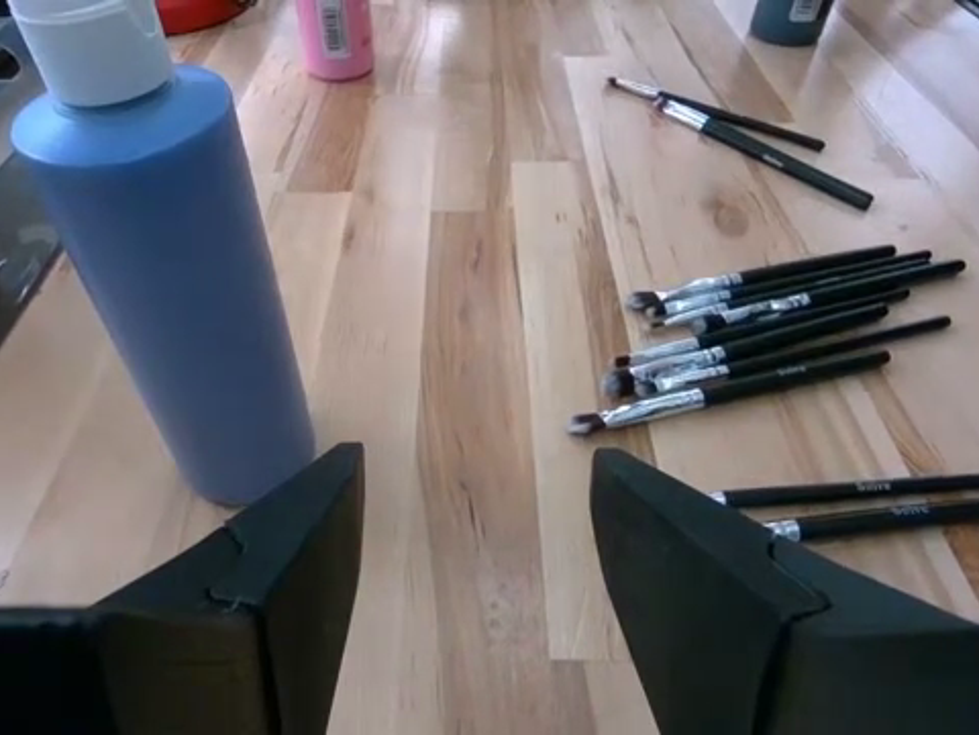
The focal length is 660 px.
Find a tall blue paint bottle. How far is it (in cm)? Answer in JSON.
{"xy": [127, 141], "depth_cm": 13.8}
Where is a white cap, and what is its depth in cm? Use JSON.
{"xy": [96, 39], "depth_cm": 13.0}
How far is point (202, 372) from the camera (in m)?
0.185
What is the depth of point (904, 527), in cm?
21.8
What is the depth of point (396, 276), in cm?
31.7
